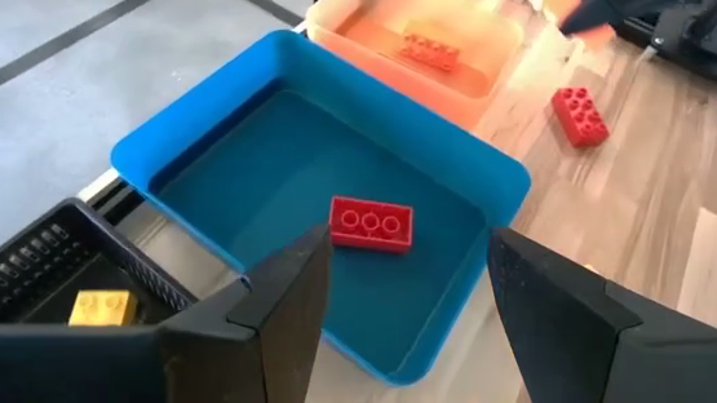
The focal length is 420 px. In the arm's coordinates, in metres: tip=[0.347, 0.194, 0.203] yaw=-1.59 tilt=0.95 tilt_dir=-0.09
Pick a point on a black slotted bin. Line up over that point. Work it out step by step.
Black slotted bin: at (40, 275)
Going straight down, the gripper lands at: (369, 362)
Gap right in the picture ≈ -0.220 m
Gap up in the picture ≈ 0.056 m
Picture right, in the arm's axes = (cos(yaw), sin(yaw)) = (cos(-1.59), sin(-1.59)) = (-0.019, -1.000)
Picture up, in the arm's axes = (-sin(yaw), cos(yaw)) = (1.000, -0.019)
Move = gap right × picture right + gap up × picture up = -0.220 × (-0.019, -1.000) + 0.056 × (1.000, -0.019) = (0.060, 0.219) m
New position = tip + move = (0.347, 0.194) + (0.060, 0.219) = (0.407, 0.413) m
Distance to move = √(0.060² + 0.219²) = 0.227 m
Already lined up (within 0.02 m)? 0.227 ≥ 0.02, so no
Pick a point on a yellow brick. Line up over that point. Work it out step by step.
Yellow brick: at (102, 308)
Going straight down, the gripper lands at: (369, 362)
Gap right in the picture ≈ -0.173 m
Gap up in the picture ≈ 0.036 m
Picture right, in the arm's axes = (cos(yaw), sin(yaw)) = (cos(-1.59), sin(-1.59)) = (-0.019, -1.000)
Picture up, in the arm's axes = (-sin(yaw), cos(yaw)) = (1.000, -0.019)
Move = gap right × picture right + gap up × picture up = -0.173 × (-0.019, -1.000) + 0.036 × (1.000, -0.019) = (0.039, 0.172) m
New position = tip + move = (0.347, 0.194) + (0.039, 0.172) = (0.386, 0.366) m
Distance to move = √(0.039² + 0.172²) = 0.176 m
Already lined up (within 0.02 m)? 0.176 ≥ 0.02, so no
